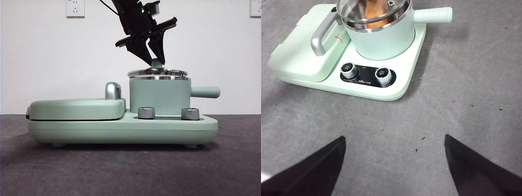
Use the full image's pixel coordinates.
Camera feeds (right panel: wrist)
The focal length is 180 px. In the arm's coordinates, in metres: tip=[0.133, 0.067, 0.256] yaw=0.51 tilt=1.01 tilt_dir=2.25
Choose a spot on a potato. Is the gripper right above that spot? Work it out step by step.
Potato: pixel (377, 11)
Spot straight below the gripper: (430, 195)
Offset right in the image ≈ -0.061 m
Offset up in the image ≈ 0.321 m
Image right, in the arm's axes = (cos(yaw), sin(yaw)) = (cos(0.51), sin(0.51)) = (0.873, 0.488)
Image up, in the arm's axes = (-sin(yaw), cos(yaw)) = (-0.488, 0.873)
Move = offset right × image right + offset up × image up = -0.061 × (0.873, 0.488) + 0.321 × (-0.488, 0.873) = (-0.210, 0.250) m
Goal = tip + move = (0.133, 0.067) + (-0.210, 0.250) = (-0.077, 0.317) m
Distance to move = √((-0.210)² + 0.250²) = 0.326 m
Lined up (within 0.02 m)? 0.326 ≥ 0.02, so no
